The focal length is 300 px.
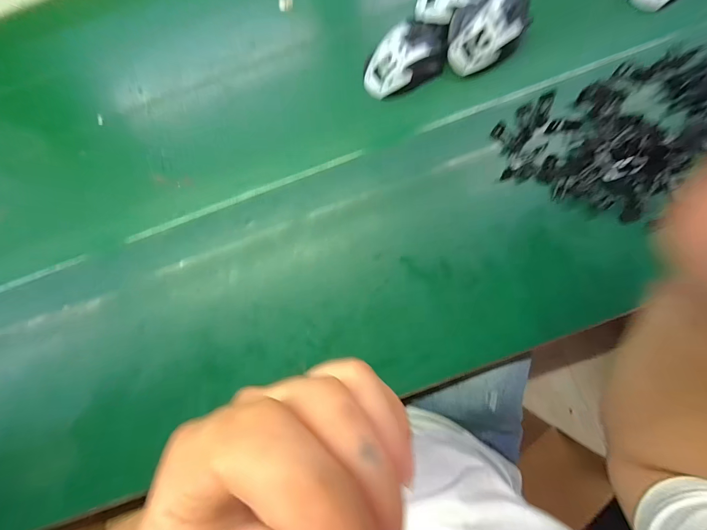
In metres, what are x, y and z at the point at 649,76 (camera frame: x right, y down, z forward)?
(0.362, -0.230, 0.367)

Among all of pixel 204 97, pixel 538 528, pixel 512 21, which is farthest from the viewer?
pixel 204 97

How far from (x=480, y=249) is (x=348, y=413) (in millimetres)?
330

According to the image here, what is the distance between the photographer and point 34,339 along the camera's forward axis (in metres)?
0.384

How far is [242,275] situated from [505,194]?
0.348m

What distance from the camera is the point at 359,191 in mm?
382

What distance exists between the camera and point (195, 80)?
41.2cm

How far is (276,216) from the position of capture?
0.384m

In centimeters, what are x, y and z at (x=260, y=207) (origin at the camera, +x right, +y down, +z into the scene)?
(-12.0, -7.4, 38.7)

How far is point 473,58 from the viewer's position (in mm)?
373

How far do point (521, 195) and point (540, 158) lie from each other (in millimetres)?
47

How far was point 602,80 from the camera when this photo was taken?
37.5 cm

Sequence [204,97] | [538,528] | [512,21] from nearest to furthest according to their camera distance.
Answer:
1. [538,528]
2. [512,21]
3. [204,97]

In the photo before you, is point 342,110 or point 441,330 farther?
point 342,110

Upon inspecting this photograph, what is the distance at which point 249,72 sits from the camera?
1.358 feet

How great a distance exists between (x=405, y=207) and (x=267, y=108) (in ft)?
0.770

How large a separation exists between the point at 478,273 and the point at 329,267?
18.4cm

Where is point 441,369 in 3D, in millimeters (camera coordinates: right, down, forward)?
(106, 126, 362)

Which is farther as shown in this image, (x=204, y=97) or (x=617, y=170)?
(x=204, y=97)

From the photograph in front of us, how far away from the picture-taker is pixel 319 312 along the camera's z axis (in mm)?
376

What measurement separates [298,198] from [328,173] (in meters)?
0.052

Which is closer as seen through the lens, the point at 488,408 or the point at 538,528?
the point at 538,528

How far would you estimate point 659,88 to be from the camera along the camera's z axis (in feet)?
1.214
